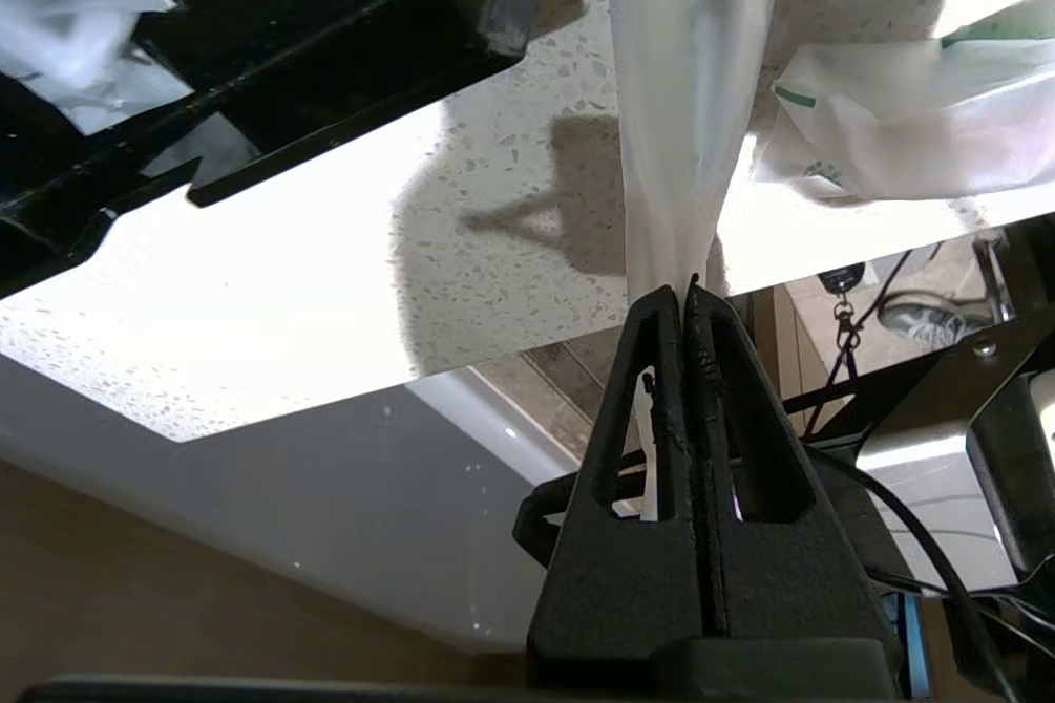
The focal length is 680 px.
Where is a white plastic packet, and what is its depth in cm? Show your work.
Location: (913, 122)
Edges: (961, 42), (962, 195)
Span in the image = sqrt((962 - 961)^2 + (195 - 42)^2) = 153 px
True span: about 3.5 cm
Distance = focal length * true span / span in the image = 680 * 3.5 / 153 = 15.6 cm
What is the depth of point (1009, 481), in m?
0.33
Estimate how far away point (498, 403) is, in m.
0.78
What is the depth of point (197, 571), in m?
1.39
